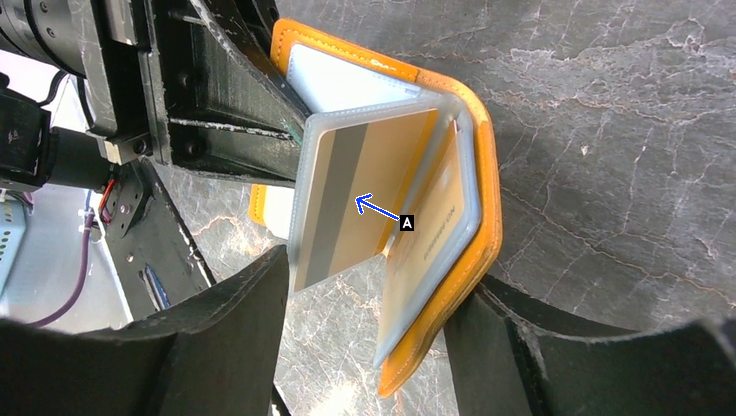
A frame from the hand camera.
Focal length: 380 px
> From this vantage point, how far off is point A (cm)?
The distance from the camera to point A is 13.6cm.
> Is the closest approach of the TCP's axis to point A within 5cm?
Yes
